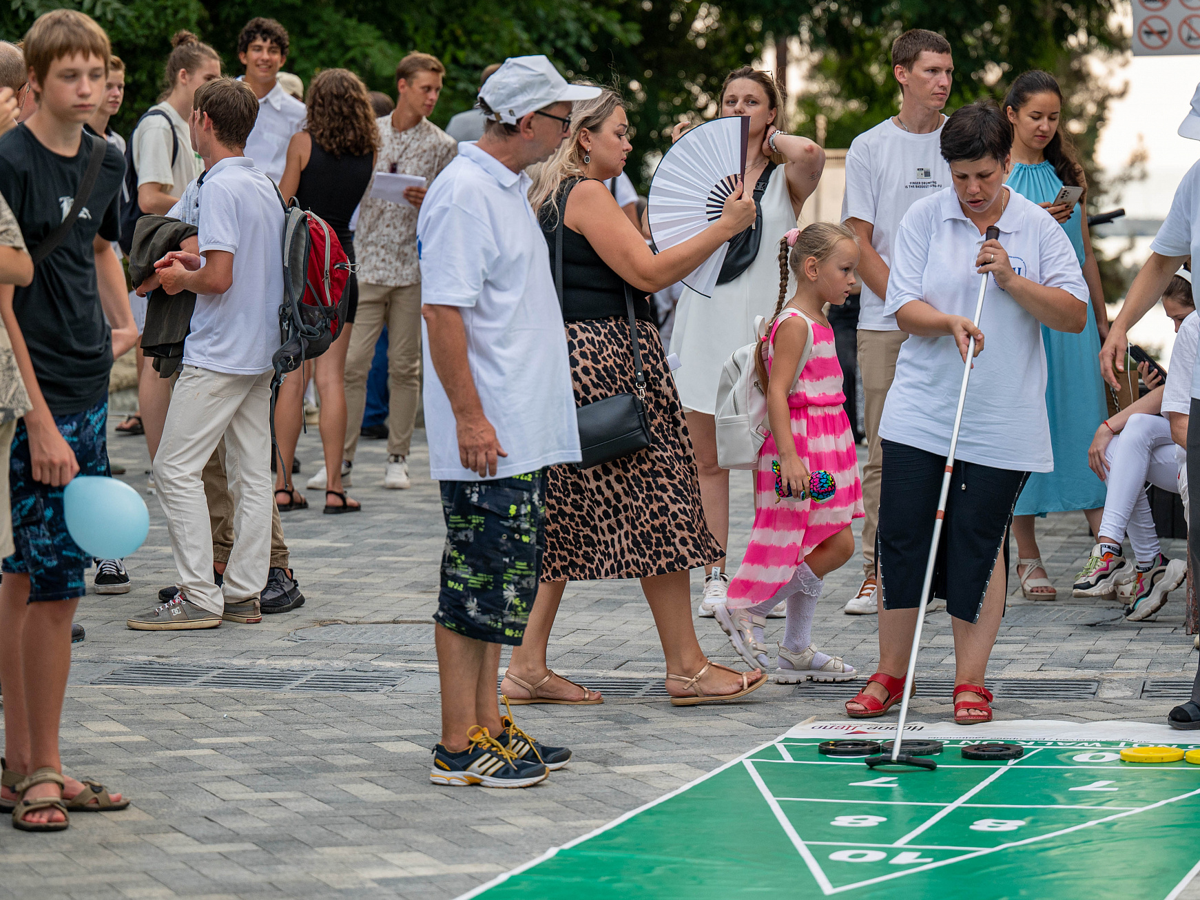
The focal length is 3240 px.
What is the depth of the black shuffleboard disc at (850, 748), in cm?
994.8
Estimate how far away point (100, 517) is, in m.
8.38
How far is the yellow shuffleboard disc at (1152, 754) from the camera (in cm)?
976.9
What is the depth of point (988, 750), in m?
9.83
